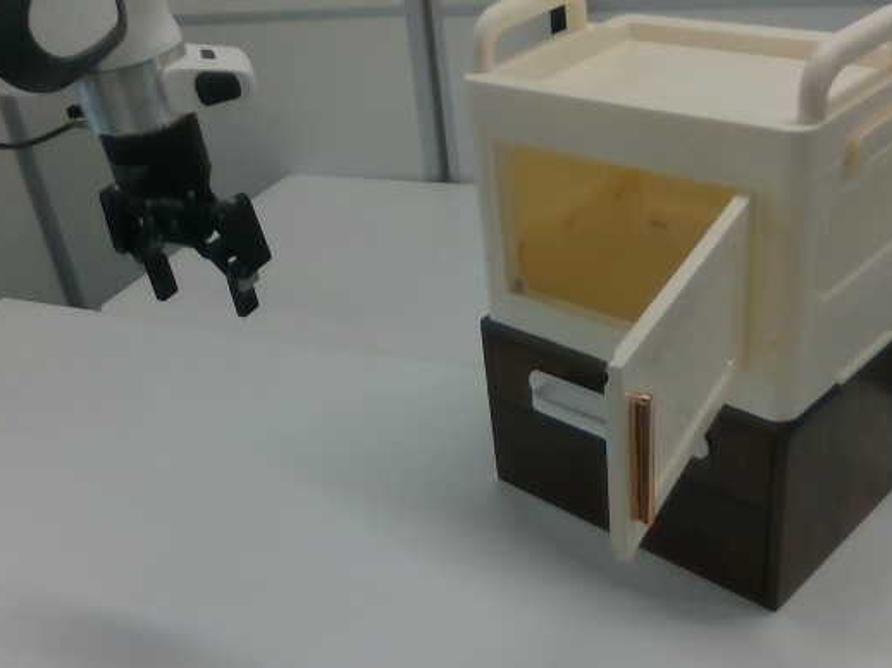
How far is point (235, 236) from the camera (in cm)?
81.4
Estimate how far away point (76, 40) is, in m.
0.67
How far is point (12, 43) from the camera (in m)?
0.65
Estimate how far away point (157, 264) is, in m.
0.90
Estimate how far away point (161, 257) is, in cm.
90.5
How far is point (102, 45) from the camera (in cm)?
69.2
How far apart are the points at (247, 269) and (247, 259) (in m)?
0.009
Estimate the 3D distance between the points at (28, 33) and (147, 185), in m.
0.17
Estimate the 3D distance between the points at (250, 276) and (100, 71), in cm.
19.5
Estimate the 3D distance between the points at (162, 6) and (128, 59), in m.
0.05
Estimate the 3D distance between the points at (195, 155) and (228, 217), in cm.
5.4
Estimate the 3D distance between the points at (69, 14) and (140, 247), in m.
0.25
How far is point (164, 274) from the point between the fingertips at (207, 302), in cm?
4.8
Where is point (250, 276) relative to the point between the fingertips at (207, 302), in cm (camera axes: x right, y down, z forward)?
4.4, -1.7, -4.4
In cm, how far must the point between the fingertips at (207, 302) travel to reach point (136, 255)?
7.1
